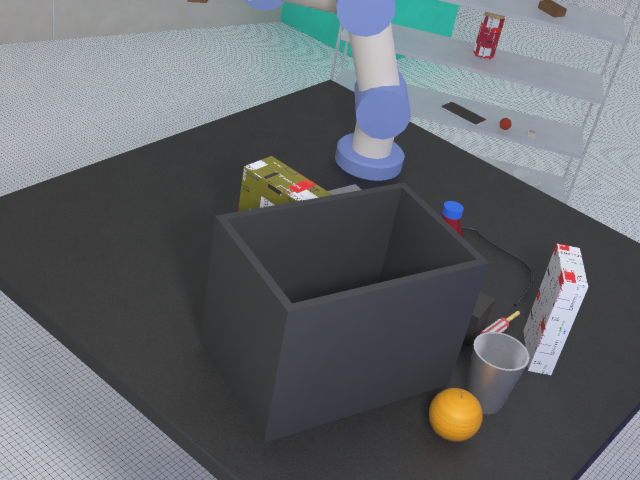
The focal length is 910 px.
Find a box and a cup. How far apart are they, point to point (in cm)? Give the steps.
Box: pixel (555, 308), depth ≈ 129.5 cm
Cup: pixel (490, 377), depth ≈ 122.8 cm
Gap across the image ≈ 13.6 cm
Depth gap = 129.5 - 122.8 = 6.7 cm
Straight-line distance = √(gap across the image² + depth gap²) = √(13.6² + 6.7²) = 15.2 cm
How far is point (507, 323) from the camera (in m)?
1.425
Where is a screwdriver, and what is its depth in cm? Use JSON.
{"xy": [500, 324], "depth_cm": 141.4}
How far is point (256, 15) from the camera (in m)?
3.910
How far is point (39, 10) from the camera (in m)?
3.388
